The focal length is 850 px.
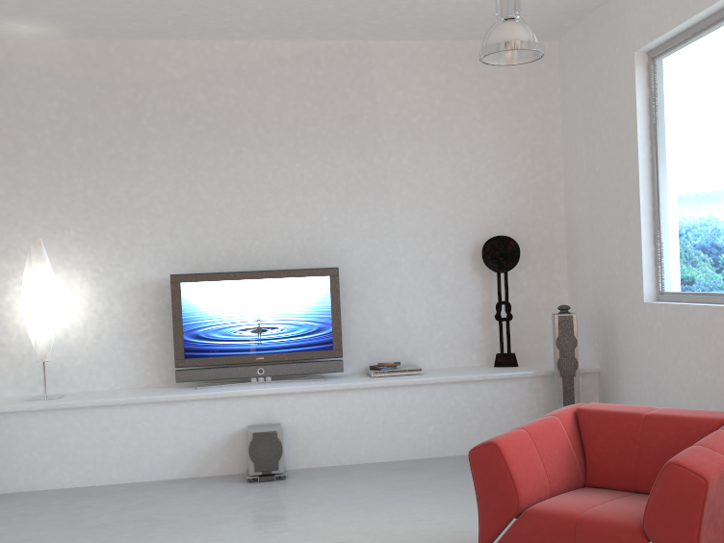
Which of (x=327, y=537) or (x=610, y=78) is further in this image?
(x=610, y=78)

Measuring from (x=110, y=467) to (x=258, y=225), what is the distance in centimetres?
226

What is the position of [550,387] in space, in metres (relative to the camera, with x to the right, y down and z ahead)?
(1.55, 0.95, 6.94)

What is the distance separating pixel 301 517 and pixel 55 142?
3765mm

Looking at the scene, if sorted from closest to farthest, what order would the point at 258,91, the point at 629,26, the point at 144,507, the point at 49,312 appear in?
the point at 144,507 < the point at 629,26 < the point at 49,312 < the point at 258,91

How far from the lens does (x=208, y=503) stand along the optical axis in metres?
5.76

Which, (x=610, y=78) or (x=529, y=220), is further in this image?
(x=529, y=220)

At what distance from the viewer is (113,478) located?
21.3 feet

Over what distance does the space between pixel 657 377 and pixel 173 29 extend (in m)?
4.55

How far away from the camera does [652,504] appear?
340cm

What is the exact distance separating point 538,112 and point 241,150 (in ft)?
8.64

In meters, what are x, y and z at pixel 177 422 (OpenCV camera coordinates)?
(-1.41, 1.15, 6.55)

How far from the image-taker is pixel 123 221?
711 cm

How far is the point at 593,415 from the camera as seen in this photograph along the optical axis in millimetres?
4339

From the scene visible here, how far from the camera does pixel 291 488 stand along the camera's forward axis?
604 cm

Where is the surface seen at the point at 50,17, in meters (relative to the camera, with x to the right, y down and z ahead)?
(-2.30, -1.88, 6.50)

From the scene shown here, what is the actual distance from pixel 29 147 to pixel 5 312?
1338 millimetres

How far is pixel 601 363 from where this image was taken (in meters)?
6.91

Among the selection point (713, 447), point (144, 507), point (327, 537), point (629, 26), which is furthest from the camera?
point (629, 26)

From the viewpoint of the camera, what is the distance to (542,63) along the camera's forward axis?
24.9 ft

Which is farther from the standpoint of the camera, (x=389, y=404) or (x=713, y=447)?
(x=389, y=404)

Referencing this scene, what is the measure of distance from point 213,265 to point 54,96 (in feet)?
6.04

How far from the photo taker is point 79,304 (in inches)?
278
